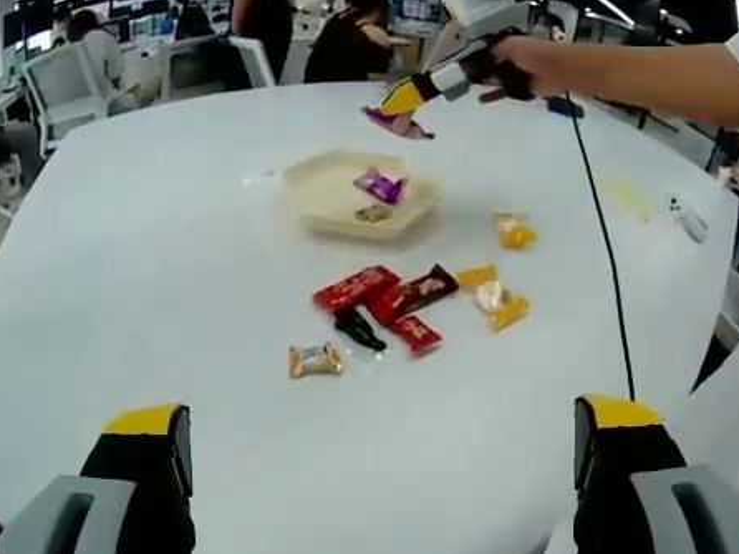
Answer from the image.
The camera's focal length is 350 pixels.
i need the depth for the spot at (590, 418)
85 millimeters
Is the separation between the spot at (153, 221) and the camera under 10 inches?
nope
